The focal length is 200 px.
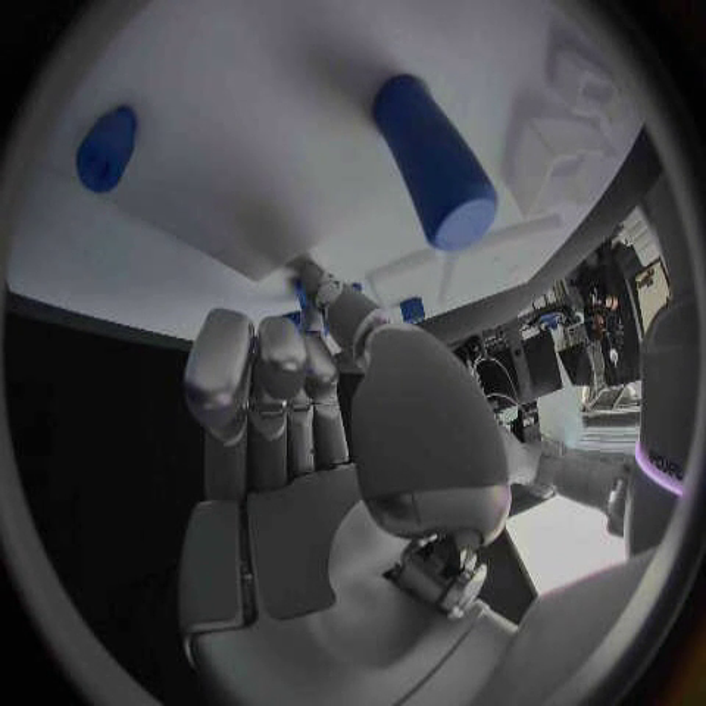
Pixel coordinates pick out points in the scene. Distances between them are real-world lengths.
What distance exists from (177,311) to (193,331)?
0.034 m

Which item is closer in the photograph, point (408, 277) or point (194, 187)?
point (194, 187)

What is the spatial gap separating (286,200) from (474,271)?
0.175 m

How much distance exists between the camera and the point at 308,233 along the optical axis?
0.269ft

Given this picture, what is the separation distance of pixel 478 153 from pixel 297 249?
0.325 ft

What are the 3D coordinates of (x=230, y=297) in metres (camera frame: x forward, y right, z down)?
(0.126, -0.084, -0.032)

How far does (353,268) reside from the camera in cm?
13.8

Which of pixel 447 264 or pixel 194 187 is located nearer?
pixel 194 187

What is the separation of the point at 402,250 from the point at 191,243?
0.124 meters

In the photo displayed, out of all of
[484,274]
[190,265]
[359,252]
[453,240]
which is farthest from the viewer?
[484,274]

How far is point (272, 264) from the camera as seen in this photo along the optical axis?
0.091 m

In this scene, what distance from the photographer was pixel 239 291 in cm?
12.4

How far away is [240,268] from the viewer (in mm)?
85

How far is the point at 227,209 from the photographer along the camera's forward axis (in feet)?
0.189

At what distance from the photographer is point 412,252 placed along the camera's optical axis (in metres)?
0.133

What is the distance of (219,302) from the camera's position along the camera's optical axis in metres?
0.126

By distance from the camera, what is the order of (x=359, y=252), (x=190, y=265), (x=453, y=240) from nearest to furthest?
(x=453, y=240) < (x=190, y=265) < (x=359, y=252)

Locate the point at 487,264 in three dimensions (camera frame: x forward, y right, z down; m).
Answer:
(0.151, 0.129, -0.066)

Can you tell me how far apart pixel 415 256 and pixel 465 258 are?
4.5 cm

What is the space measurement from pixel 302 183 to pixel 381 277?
9.5cm

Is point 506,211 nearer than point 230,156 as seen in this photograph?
No

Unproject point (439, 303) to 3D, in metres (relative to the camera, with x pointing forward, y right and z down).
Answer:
(0.235, 0.116, -0.050)

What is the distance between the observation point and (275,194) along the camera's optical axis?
0.200ft
